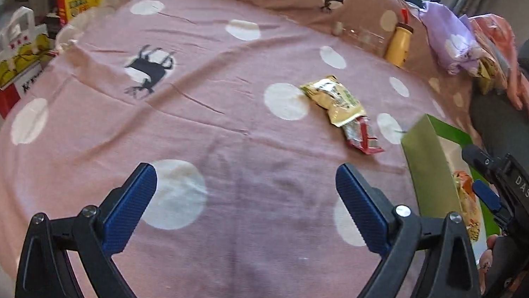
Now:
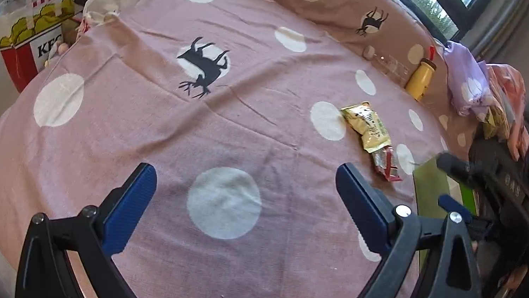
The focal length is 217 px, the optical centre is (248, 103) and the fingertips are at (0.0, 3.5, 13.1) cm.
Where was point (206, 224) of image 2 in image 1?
[149, 215]
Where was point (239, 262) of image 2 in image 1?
[184, 253]
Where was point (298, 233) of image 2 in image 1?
[252, 221]
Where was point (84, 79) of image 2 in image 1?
[47, 101]
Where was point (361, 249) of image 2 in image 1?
[340, 235]
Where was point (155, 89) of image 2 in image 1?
[105, 98]
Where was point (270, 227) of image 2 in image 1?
[217, 217]
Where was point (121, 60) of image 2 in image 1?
[77, 79]
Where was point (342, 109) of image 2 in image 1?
[302, 86]
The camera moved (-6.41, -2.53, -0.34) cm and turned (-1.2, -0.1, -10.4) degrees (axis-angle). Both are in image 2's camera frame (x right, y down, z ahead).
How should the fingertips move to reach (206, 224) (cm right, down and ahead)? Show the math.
Match in image 1: (149, 215)
Lens distortion: too large to triangulate
Depth ≈ 15.7 cm
Right of the camera ≈ -3.5 cm
Down from the camera ≈ 10.0 cm
Offset = (right, down, depth) − fingertips = (-3.5, 10.0, 15.7) − (0.0, 3.5, 13.1) = (-3.5, 6.5, 2.6) cm
Is that point where the fingertips would close? no
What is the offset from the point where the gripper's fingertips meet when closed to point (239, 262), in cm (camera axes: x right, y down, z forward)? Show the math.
Match in image 1: (184, 253)
Lens distortion: too large to triangulate
Depth ≈ 14.4 cm
Right of the camera ≈ -0.8 cm
Down from the camera ≈ 13.2 cm
Offset = (right, down, depth) − fingertips = (-0.8, 13.2, 14.4) − (0.0, 3.5, 13.1) = (-0.8, 9.7, 1.3) cm
Is that point where the fingertips would close? no
